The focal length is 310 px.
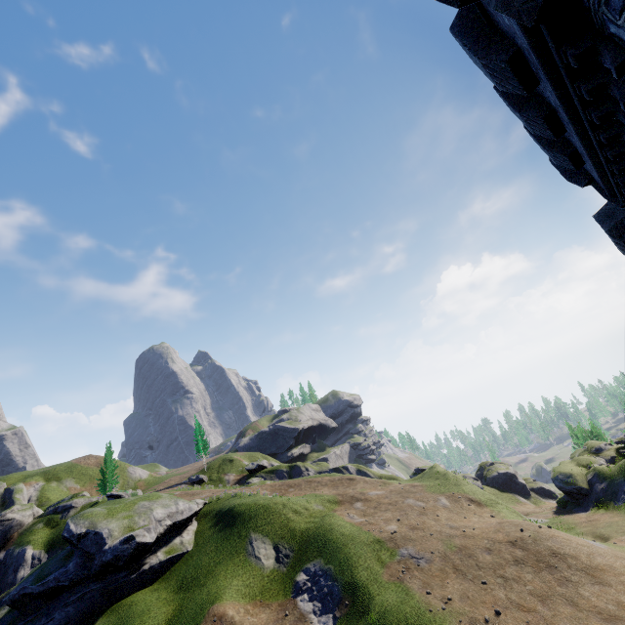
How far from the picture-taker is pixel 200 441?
6012 cm

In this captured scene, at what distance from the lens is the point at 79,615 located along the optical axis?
24359 mm

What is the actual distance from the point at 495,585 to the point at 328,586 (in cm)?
1049

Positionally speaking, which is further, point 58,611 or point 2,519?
point 2,519

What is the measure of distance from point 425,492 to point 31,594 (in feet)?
110

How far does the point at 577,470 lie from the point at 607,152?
39.1 metres

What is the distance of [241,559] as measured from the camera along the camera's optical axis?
2591cm

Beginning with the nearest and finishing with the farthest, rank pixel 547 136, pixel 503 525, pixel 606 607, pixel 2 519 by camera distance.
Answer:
pixel 547 136 < pixel 606 607 < pixel 503 525 < pixel 2 519

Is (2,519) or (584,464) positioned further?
(2,519)

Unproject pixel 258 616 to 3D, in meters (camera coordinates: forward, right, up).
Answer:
(20.95, -3.63, -20.40)

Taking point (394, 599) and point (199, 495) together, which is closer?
point (394, 599)

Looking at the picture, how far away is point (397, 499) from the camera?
29781 millimetres

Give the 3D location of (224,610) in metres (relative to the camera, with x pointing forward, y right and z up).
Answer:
(20.95, -5.93, -20.00)

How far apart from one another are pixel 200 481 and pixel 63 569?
31189 mm

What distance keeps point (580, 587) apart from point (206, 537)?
28505 millimetres

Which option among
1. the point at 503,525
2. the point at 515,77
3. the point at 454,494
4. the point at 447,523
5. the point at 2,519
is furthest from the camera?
the point at 2,519

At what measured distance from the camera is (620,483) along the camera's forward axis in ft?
88.0

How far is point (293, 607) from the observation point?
20891mm

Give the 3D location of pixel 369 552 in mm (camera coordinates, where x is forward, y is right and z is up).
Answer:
(22328, 4082, -17130)

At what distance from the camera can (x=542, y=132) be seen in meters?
8.33

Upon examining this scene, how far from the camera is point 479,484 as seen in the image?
45031 mm

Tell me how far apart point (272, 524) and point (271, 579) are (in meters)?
4.69

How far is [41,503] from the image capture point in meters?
48.6
